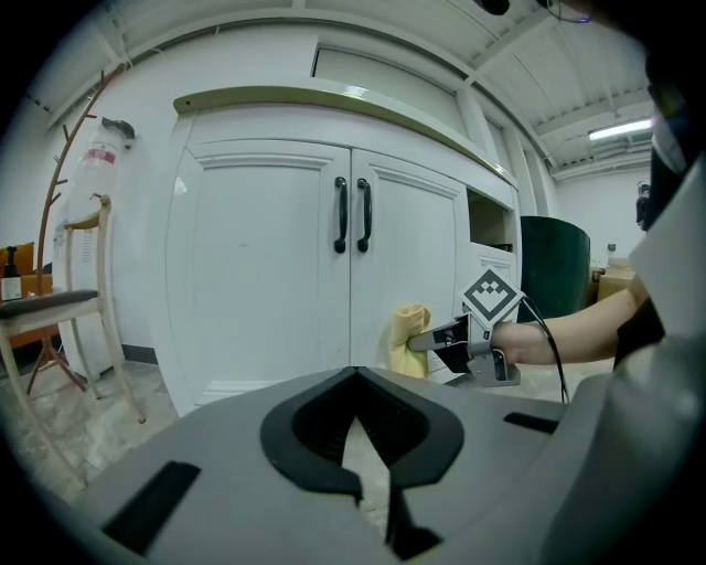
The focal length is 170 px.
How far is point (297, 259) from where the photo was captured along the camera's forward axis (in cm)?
23.6

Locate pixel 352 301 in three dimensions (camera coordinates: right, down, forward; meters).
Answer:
(0.000, 0.029, 0.264)

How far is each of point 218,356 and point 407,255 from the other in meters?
0.361

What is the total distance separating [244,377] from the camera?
0.717ft

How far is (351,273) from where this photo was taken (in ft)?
0.856

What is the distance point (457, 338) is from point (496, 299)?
79 mm

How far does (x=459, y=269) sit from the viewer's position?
0.338 meters

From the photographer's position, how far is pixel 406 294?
0.297 m

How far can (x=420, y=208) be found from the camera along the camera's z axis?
29.5 centimetres

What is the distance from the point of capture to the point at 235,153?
7.42 inches

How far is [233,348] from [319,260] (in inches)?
7.47

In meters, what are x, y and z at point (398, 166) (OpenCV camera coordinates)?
(0.088, -0.223, 0.271)

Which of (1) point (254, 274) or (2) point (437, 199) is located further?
(2) point (437, 199)

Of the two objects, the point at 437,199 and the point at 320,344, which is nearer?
the point at 320,344

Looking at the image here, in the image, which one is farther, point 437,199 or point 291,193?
point 437,199

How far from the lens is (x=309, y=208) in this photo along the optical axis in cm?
23.5

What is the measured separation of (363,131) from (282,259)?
0.905 feet
